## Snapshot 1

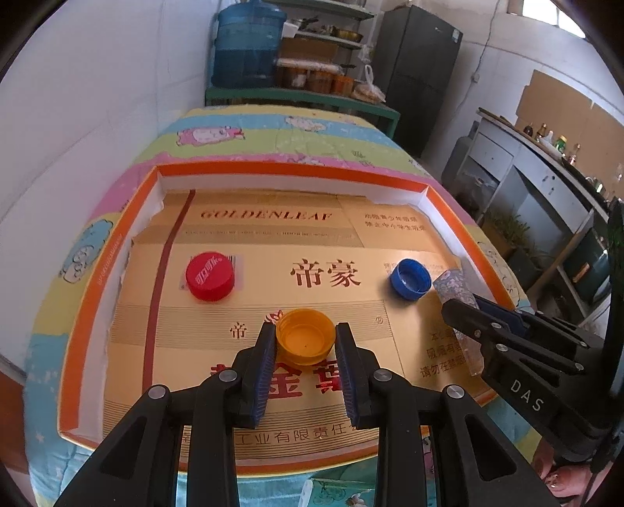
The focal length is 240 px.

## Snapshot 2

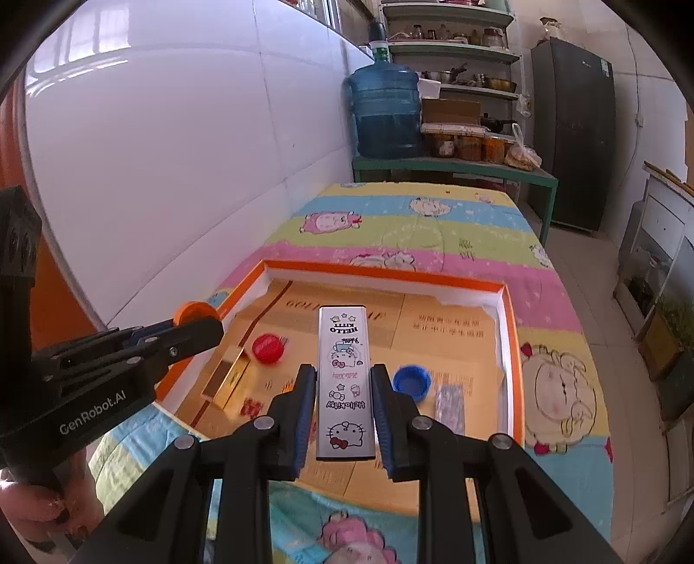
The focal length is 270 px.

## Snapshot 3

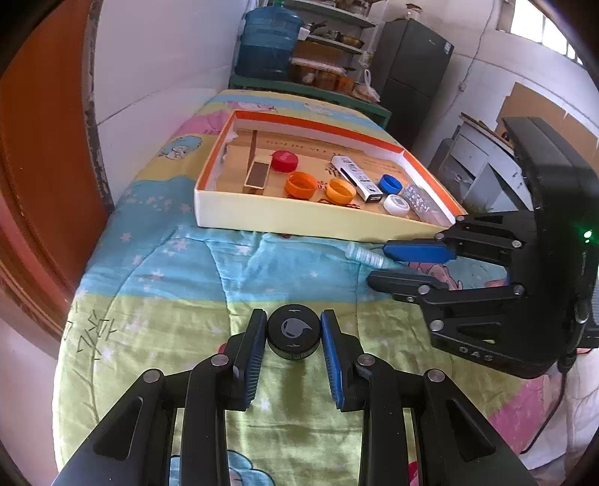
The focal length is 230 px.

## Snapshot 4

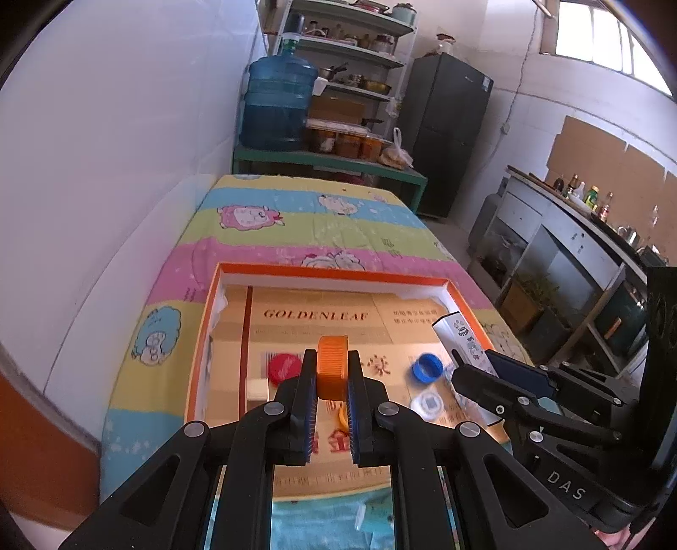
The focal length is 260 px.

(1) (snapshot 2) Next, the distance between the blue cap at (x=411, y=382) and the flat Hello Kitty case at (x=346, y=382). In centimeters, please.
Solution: ~10.7 centimetres.
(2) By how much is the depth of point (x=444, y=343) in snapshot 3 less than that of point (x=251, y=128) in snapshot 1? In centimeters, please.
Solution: 27.9 centimetres.
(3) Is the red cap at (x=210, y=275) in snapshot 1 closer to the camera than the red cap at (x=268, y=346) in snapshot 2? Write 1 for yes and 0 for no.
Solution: 1
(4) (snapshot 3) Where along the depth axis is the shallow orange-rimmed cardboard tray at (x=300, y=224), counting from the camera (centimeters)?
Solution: ~17.5 centimetres.
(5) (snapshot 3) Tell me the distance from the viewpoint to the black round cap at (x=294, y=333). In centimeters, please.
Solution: ~11.4 centimetres.
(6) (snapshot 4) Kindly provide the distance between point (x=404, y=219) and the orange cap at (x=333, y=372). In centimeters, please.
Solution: ~54.4 centimetres.
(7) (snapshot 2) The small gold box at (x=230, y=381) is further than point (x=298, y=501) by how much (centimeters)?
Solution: ~7.3 centimetres.
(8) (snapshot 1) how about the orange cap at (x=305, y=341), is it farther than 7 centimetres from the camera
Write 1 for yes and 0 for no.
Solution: 1
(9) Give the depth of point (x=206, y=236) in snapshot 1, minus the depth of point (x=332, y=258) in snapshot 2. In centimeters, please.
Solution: -21.6 centimetres.
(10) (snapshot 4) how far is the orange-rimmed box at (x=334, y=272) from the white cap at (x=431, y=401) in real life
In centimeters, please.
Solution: ~17.7 centimetres.
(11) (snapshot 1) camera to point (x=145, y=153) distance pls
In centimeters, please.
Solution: ~27.9 centimetres.
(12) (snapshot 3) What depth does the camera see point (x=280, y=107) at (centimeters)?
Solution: ~47.1 centimetres.
